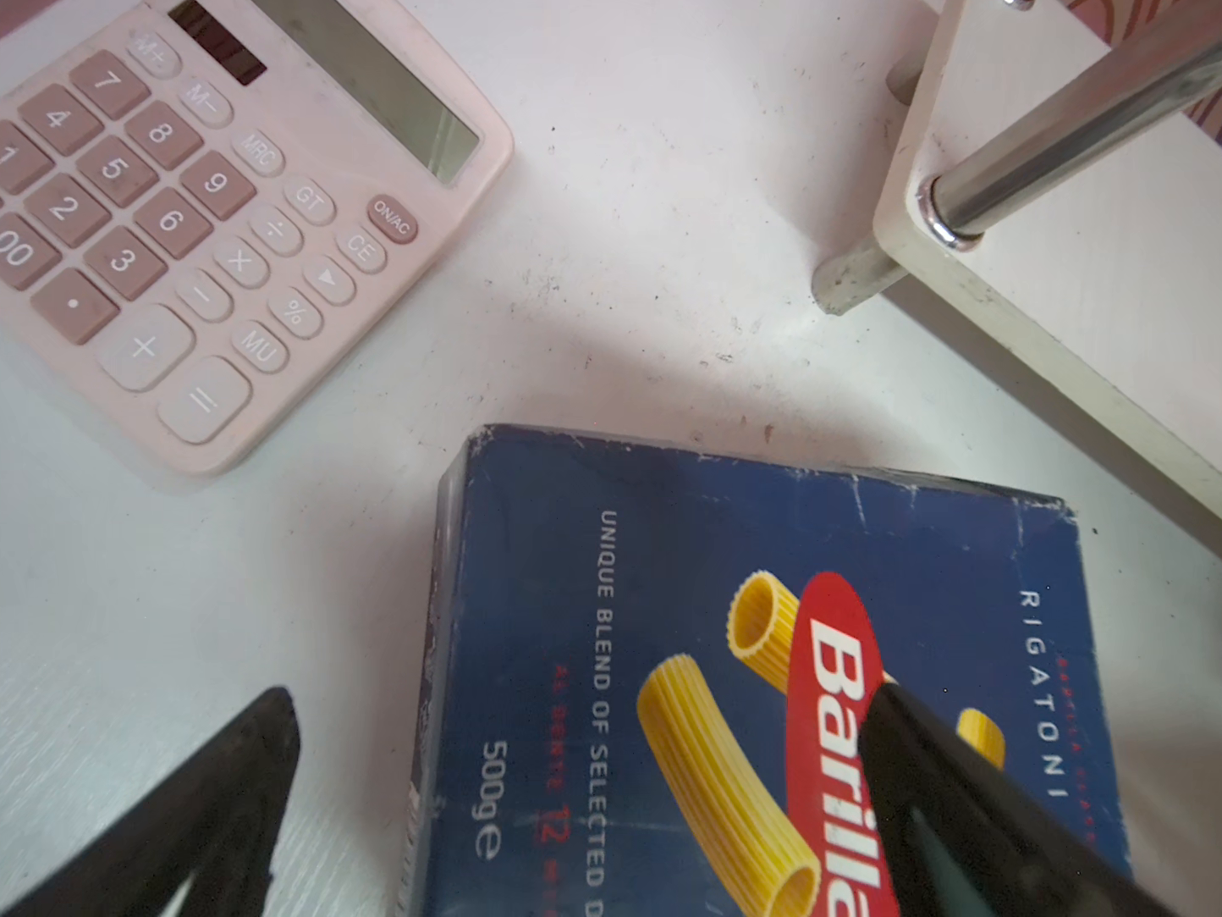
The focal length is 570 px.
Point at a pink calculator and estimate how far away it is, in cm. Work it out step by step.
Position in the image: (198, 183)
Endpoints: (78, 45), (366, 329)
Apparent size = √((366 − 78)² + (329 − 45)²) = 404 px
True size ≈ 12.0 cm
Depth = focal length × true size / apparent size = 570 × 12.0 / 404 = 16.9 cm
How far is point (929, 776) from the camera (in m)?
0.07
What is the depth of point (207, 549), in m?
0.17
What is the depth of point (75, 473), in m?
0.16
